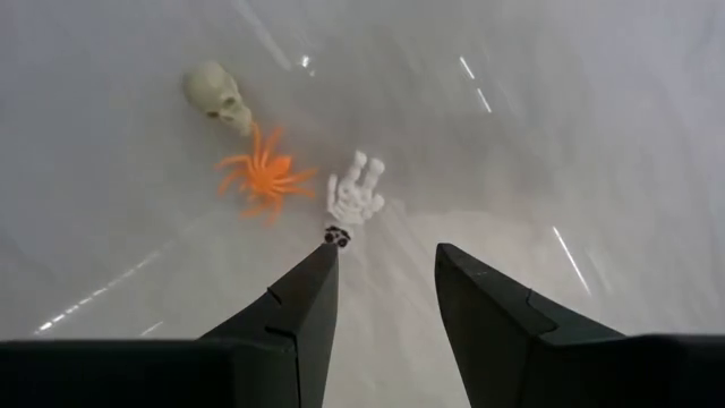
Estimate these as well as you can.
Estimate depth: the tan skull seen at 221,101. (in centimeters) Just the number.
12.4
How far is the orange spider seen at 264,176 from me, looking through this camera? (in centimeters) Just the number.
13.3
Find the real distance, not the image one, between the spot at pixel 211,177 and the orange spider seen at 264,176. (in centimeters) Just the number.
2.0
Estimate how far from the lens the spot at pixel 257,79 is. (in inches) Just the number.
4.8
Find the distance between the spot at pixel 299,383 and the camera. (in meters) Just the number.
0.060
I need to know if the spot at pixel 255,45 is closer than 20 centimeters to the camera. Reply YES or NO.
YES
